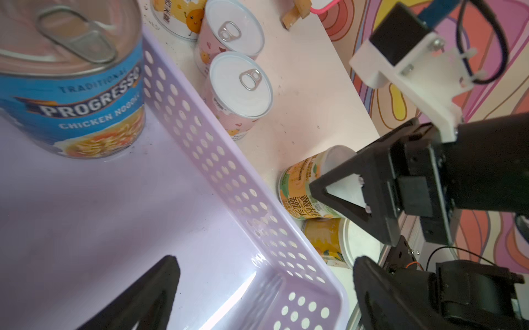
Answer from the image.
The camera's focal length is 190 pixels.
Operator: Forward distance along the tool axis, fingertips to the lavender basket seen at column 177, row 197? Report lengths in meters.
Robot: 0.091 m
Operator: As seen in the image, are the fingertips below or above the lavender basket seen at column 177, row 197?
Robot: below
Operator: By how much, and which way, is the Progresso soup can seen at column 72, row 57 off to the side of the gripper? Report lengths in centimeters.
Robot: left: 8.9 cm
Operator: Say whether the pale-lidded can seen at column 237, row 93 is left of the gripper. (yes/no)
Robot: yes
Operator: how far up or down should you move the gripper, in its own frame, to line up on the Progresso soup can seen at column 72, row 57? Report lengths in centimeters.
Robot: up: 9.0 cm
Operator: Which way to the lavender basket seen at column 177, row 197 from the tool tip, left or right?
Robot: left
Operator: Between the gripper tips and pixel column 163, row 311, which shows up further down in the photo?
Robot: pixel column 163, row 311
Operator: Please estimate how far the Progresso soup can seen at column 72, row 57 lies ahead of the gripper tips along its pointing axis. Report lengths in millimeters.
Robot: 35 mm
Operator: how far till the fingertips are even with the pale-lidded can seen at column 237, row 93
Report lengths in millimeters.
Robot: 140 mm
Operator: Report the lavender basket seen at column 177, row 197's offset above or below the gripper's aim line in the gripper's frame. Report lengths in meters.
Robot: down: 0.028 m
